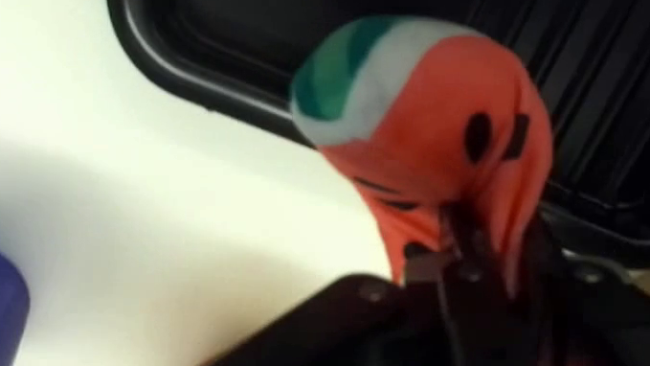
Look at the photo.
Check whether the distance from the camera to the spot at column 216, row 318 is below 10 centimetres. No.
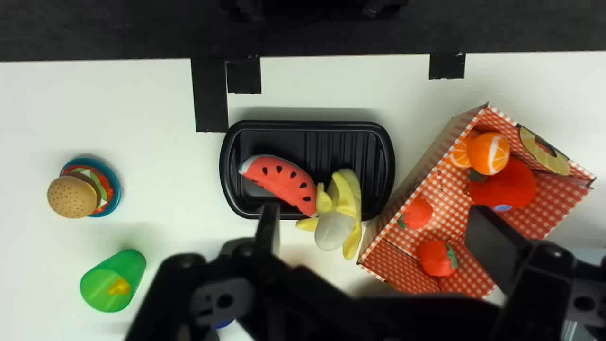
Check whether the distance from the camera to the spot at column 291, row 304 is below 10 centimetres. Yes.
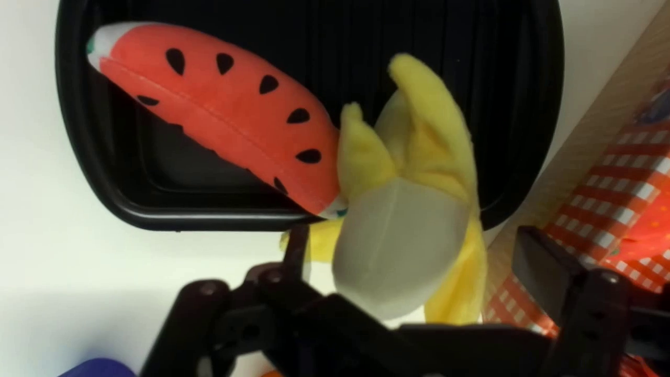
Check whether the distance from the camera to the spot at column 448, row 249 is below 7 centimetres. No.
